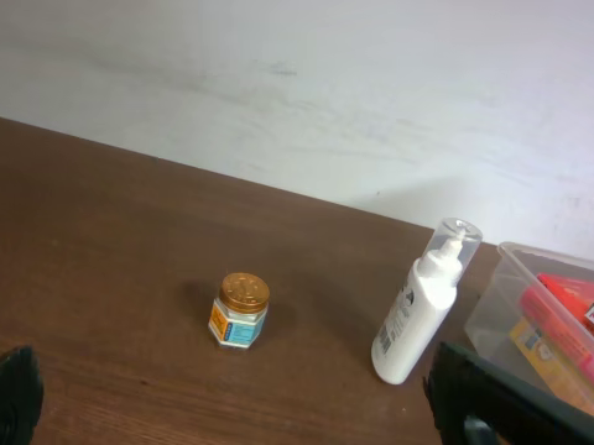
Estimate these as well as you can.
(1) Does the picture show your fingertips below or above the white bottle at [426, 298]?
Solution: below
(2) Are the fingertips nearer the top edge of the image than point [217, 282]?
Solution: no
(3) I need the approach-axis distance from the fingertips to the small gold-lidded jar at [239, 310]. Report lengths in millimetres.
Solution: 179
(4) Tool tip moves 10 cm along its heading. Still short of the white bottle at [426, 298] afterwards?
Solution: yes
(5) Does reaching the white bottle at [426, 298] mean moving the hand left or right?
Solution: right
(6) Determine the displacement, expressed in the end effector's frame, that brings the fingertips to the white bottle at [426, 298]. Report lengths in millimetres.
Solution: 135 right, 104 down, 166 forward
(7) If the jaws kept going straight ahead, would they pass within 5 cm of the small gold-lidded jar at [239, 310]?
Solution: no
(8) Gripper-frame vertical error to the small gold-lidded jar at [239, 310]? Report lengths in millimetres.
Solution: 125 down
